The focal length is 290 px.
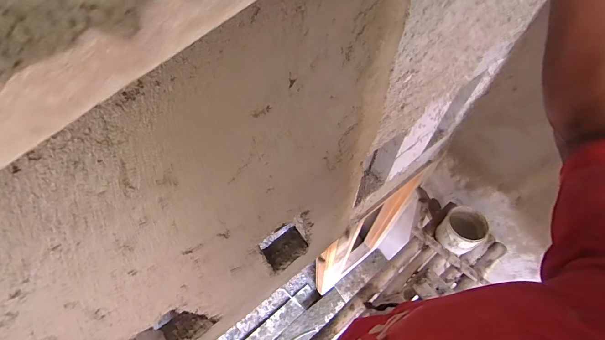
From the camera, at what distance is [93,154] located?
0.813 feet

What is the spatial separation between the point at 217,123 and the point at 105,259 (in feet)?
0.740

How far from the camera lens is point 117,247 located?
1.174 feet

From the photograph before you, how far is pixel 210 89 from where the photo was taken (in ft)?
0.906

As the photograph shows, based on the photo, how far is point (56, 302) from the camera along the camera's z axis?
35.6 cm

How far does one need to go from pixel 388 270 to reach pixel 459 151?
2.291ft

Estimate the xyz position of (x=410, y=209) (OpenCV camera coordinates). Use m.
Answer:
(0.835, 0.309, 2.242)

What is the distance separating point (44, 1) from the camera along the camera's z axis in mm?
125

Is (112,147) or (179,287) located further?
(179,287)

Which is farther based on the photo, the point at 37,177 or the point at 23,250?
the point at 23,250

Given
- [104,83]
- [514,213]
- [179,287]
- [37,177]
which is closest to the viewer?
[104,83]

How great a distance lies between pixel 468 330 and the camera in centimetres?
23.1

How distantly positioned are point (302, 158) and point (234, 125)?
0.646ft

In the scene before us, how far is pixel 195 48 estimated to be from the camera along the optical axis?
0.240 metres

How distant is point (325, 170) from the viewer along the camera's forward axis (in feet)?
2.014

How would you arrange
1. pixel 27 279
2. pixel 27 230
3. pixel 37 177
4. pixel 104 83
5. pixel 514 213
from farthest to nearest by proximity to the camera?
pixel 514 213
pixel 27 279
pixel 27 230
pixel 37 177
pixel 104 83

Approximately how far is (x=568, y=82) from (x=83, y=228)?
1.750ft

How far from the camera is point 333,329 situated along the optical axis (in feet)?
4.547

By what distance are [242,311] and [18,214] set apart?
97.3cm

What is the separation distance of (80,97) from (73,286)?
0.318m

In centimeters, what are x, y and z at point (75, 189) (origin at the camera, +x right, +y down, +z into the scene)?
(-20.4, 1.8, 26.0)

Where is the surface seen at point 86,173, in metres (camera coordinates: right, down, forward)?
(-0.191, 0.003, 0.256)

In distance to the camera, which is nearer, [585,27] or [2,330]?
[585,27]
